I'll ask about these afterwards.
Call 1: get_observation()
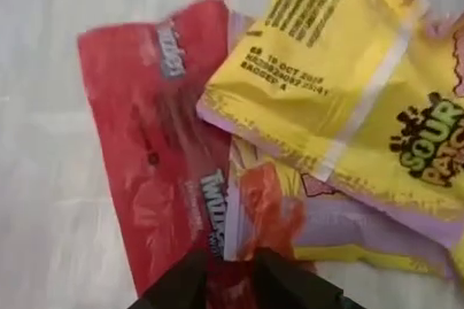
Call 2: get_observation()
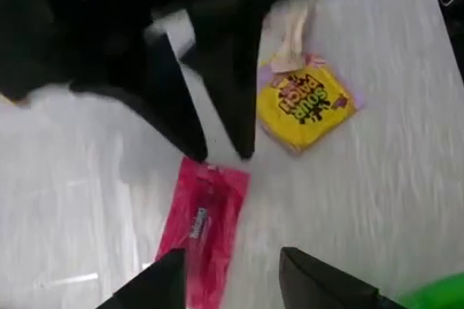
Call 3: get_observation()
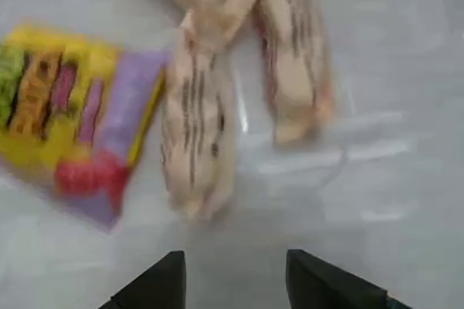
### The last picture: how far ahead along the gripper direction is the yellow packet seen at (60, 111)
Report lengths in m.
0.036

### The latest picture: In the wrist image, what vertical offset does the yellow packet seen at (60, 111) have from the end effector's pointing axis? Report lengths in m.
0.042 up

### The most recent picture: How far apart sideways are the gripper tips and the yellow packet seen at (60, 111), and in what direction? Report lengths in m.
0.059 to the left

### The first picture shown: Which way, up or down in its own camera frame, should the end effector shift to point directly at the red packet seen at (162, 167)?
up

